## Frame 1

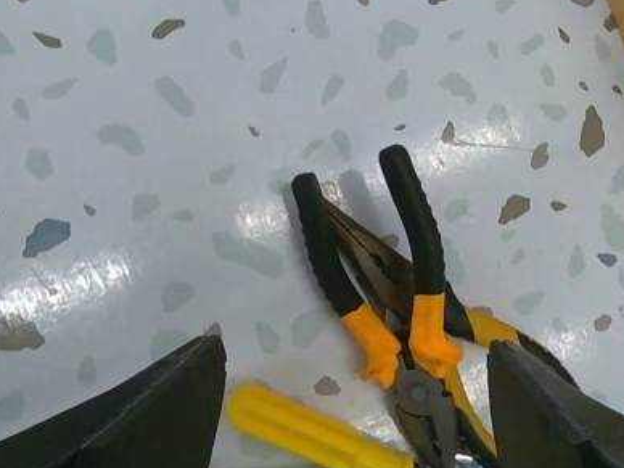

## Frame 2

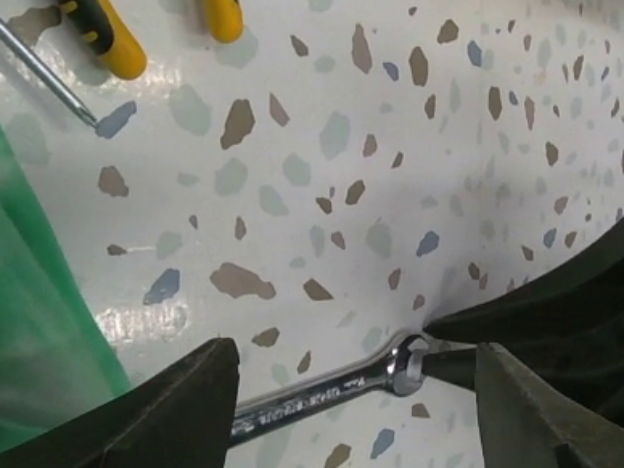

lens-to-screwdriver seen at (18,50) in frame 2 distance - 0.180 m
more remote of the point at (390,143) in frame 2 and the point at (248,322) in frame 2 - the point at (390,143) in frame 2
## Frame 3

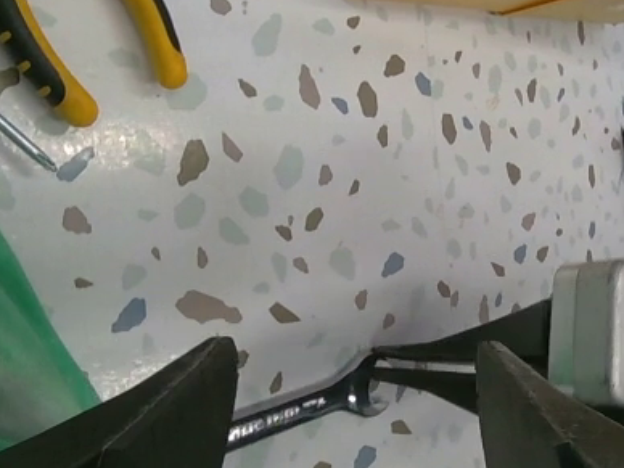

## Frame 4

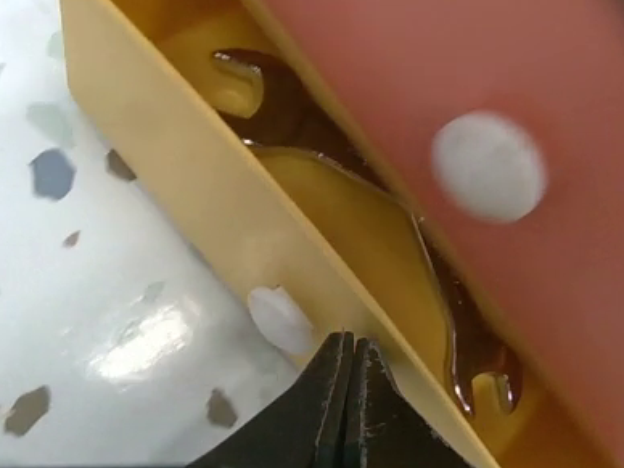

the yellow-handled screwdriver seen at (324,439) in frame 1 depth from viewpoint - 0.253 m
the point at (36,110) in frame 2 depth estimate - 0.192 m
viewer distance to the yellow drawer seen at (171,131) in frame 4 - 0.159 m
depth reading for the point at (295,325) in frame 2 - 0.266 m
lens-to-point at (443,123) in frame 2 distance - 0.322 m
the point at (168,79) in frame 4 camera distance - 0.143 m
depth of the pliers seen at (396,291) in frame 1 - 0.266 m
